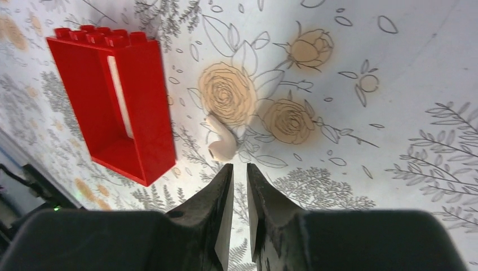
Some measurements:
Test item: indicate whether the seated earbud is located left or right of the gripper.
Left.

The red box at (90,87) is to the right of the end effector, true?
Nope.

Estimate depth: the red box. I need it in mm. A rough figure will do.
Roughly 181mm.

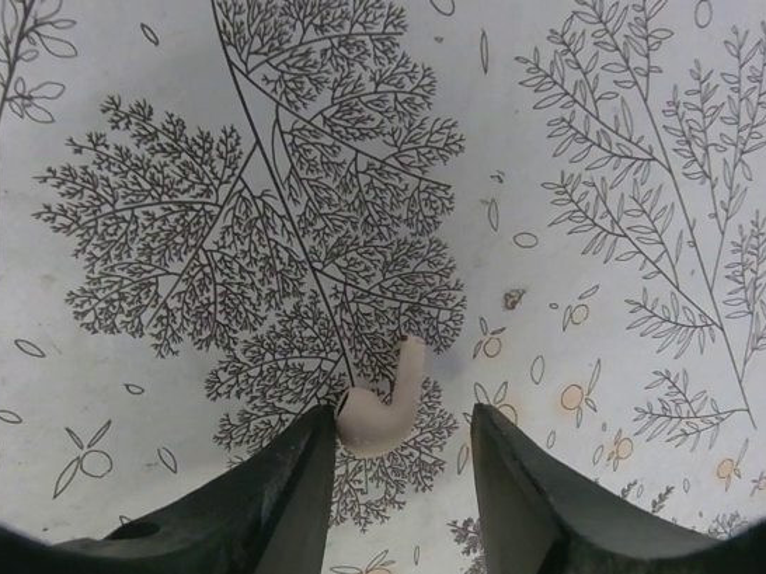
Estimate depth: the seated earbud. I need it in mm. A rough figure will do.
Roughly 153mm.

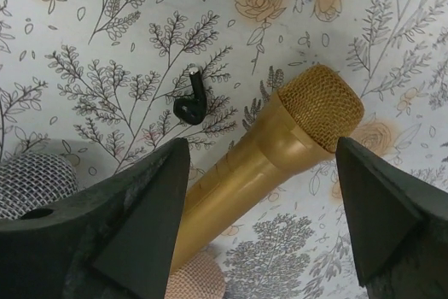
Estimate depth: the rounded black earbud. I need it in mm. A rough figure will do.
Roughly 201mm.

